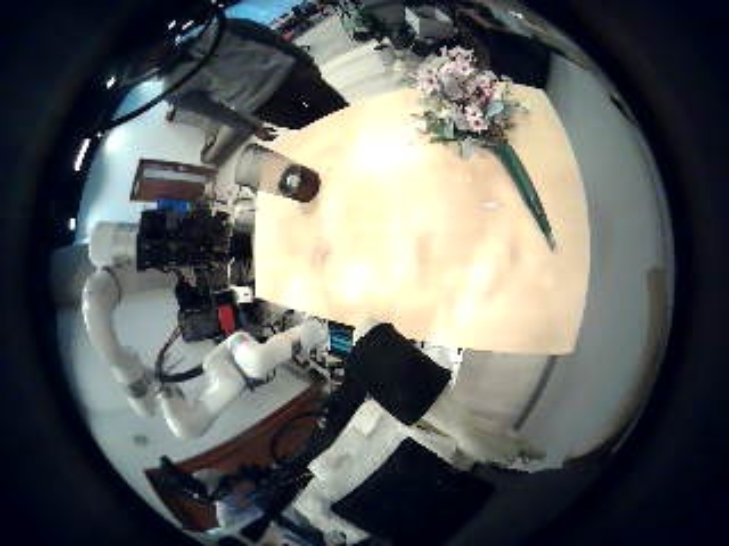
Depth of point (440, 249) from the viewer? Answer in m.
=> 0.381 m
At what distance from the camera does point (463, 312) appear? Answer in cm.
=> 36.4 cm
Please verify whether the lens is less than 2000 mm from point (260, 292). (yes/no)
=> yes
